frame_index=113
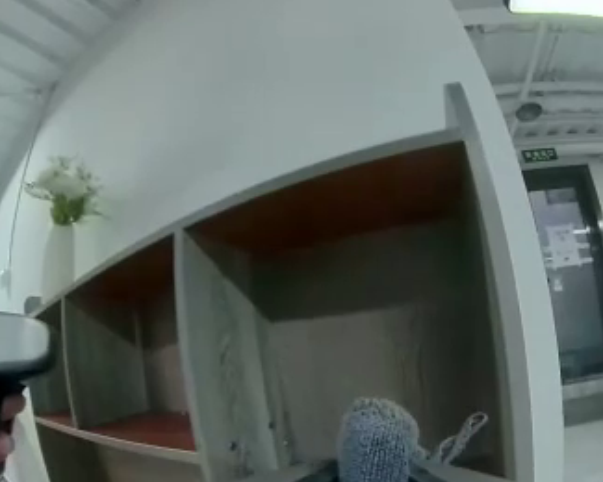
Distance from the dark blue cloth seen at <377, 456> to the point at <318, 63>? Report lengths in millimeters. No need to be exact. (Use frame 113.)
About 506 millimeters
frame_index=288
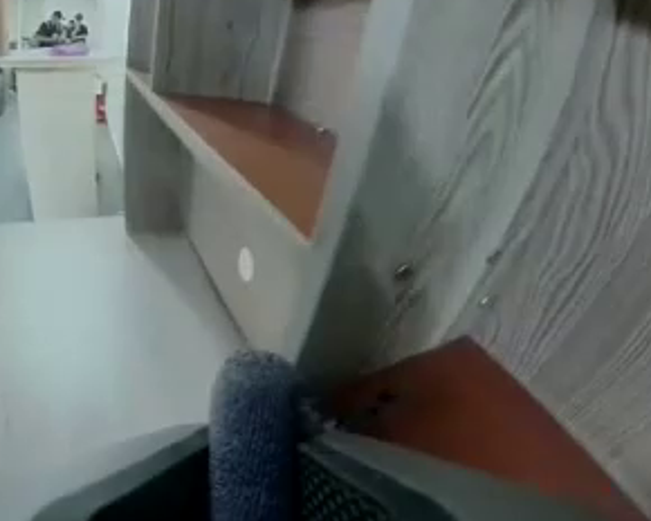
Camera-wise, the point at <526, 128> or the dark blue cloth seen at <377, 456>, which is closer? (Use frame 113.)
The dark blue cloth seen at <377, 456>
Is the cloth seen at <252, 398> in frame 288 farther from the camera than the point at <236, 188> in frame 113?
No
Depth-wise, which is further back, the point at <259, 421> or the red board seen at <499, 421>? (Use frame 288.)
The red board seen at <499, 421>
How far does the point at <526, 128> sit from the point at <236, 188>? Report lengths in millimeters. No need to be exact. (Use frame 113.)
About 2824 millimeters
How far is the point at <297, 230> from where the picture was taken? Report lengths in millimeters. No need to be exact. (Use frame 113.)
About 291 millimeters
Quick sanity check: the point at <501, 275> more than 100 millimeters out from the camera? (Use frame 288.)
Yes
